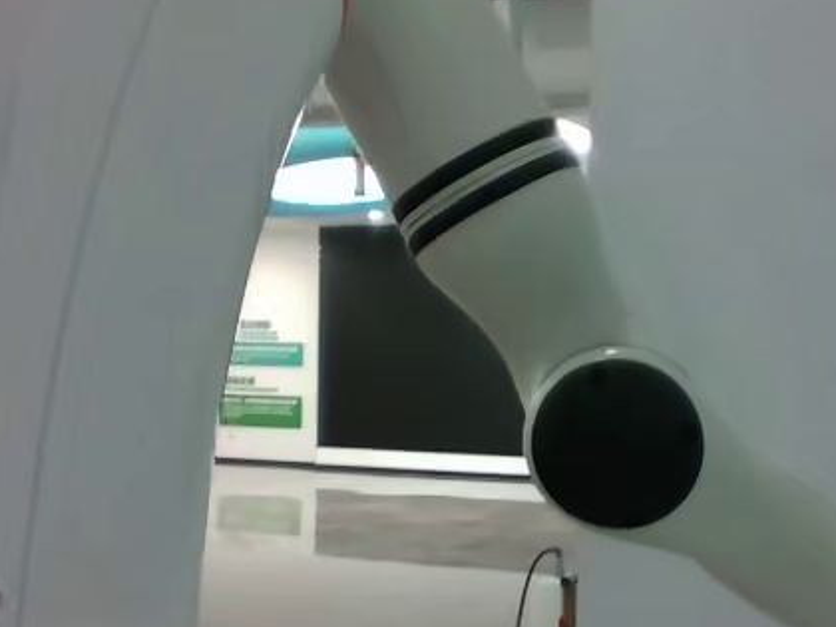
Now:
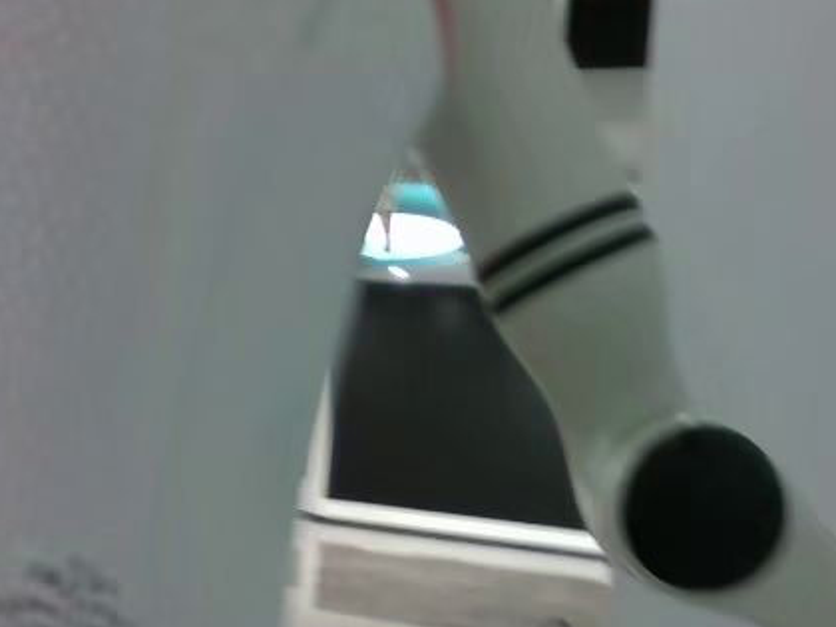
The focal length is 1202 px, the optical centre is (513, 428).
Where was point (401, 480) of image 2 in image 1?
[393, 420]
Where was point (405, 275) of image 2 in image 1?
[380, 218]
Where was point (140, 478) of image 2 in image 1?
out of view
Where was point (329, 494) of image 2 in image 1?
[323, 443]
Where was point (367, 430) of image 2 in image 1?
[356, 372]
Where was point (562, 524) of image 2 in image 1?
hidden
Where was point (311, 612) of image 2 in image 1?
[312, 558]
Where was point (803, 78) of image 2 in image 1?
out of view
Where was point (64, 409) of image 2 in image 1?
out of view
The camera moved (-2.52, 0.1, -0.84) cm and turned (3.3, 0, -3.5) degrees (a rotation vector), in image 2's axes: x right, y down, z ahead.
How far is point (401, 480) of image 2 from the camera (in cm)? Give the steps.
Same point in image 1: (393, 420)
Lens distortion: small
Without the rotation = (393, 420) rotated by (-3.3, 0, 3.5) degrees = (391, 482)
Disparity in x = 391 - 401 = -10 px
Pixels from centre = 391 - 513 = -122 px
Depth = (focal length * move right - pixels from centre * move ahead) / disparity = (1202 * (-2.52) - (-122) * (-0.84)) / (-10) = (-3029.04 - 102.48) / (-10) = -3131.52 / (-10) = 313.2 cm
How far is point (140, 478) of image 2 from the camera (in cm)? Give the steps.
Same point in image 1: out of view, so can't triangulate
Depth: about 23.8 cm
